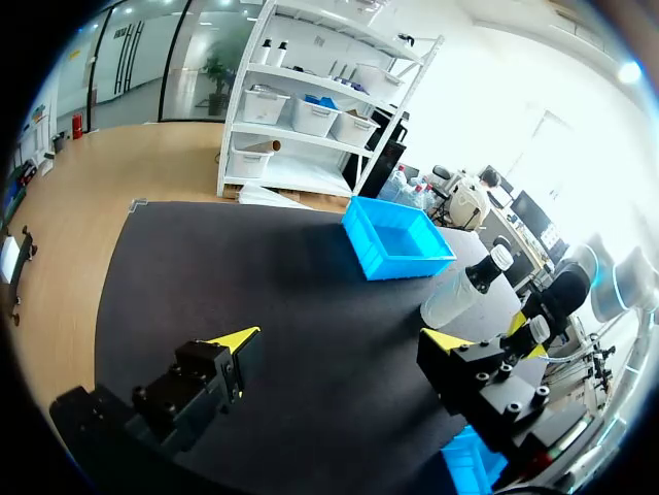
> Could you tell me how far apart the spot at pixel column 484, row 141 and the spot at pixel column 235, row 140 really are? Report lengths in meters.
Somewhere around 2.9 m.
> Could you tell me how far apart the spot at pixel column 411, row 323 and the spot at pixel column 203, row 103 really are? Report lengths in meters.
Somewhere around 3.3 m.
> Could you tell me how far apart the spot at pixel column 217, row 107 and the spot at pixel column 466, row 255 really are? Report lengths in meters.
Somewhere around 3.2 m.
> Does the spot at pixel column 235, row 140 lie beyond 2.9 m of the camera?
no
